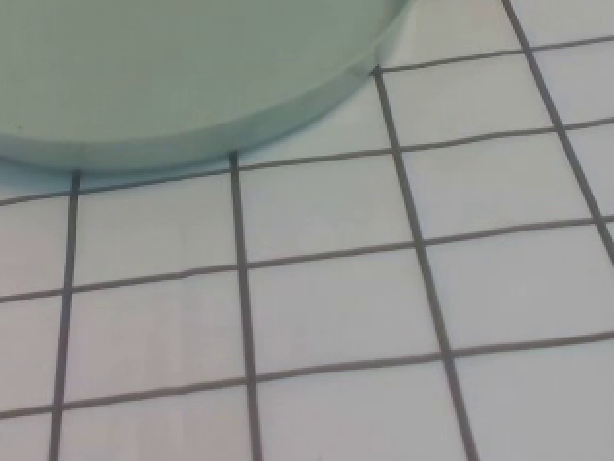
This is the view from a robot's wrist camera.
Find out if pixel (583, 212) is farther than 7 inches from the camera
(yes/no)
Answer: Yes
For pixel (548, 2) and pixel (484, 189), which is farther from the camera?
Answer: Pixel (548, 2)
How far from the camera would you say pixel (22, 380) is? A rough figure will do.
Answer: Around 12 inches
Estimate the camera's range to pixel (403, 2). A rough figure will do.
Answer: Around 15 inches
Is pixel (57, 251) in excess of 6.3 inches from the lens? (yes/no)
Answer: Yes
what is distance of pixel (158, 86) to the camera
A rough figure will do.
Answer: Around 15 inches
